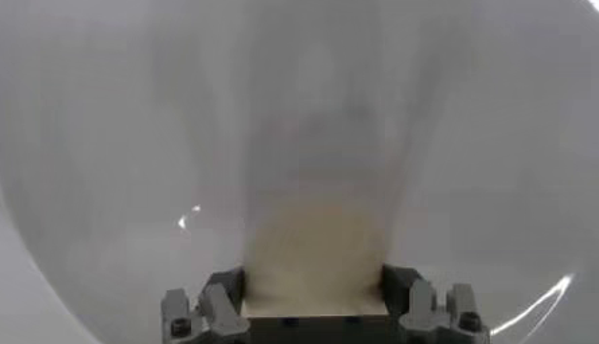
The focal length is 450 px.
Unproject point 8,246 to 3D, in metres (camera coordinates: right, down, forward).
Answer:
(-0.155, 0.040, 0.237)

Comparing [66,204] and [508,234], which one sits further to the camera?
[508,234]

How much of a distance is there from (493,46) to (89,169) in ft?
0.746

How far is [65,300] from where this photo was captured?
241 mm

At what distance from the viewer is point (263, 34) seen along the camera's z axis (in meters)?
0.235

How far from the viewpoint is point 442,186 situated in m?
0.254

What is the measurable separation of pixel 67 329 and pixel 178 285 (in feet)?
0.216

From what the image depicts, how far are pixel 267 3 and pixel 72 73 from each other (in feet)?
0.341

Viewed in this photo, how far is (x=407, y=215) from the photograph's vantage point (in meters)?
0.254

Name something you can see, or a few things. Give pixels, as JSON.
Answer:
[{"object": "bun", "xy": [312, 250]}]

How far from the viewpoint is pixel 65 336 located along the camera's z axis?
245 mm

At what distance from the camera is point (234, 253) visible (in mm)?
246

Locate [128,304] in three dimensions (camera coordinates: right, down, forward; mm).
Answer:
(-93, 72, 243)

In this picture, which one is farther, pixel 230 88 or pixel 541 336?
pixel 541 336

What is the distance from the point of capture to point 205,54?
23.3cm

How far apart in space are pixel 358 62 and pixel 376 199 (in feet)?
0.250

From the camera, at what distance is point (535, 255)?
0.864 feet
